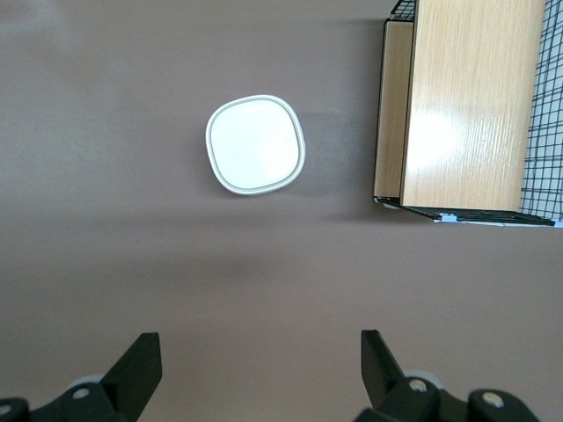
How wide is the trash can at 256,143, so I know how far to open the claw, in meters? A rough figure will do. 0.13 meters
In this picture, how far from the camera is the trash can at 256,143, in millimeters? 459 millimeters
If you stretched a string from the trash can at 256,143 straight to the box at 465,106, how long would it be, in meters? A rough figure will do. 0.27 meters
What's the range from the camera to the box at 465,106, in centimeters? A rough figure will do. 42 centimeters
